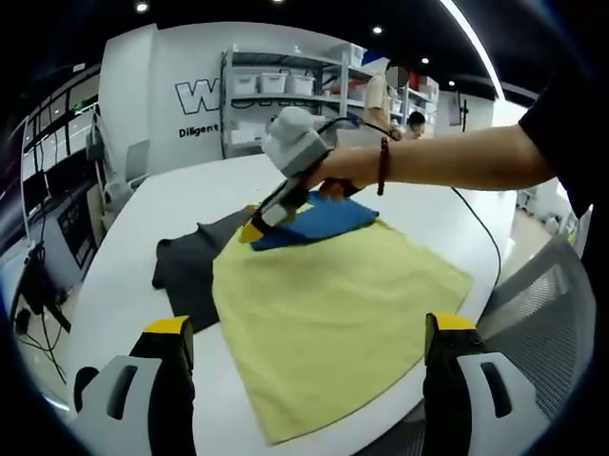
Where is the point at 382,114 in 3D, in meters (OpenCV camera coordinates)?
(0.626, -0.972, 1.452)

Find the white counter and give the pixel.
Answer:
(124, 286)

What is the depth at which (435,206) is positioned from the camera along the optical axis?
521 mm

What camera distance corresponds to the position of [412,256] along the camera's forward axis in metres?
0.318

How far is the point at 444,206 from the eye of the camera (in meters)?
0.529

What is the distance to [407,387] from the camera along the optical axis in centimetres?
13.6

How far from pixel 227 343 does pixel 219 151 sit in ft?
8.792

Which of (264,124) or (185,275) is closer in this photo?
(185,275)

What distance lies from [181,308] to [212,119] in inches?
104.36

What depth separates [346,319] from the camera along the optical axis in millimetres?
217

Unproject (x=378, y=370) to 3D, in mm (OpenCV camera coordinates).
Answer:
(70, 144, 157)

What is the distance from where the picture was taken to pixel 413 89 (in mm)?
3238

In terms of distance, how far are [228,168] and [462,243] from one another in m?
0.886

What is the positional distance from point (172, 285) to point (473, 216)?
0.773m

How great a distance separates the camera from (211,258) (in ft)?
0.971

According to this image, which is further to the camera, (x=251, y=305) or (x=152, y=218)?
(x=152, y=218)

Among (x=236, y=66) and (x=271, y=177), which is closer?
(x=271, y=177)

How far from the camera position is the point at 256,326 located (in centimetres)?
20.3
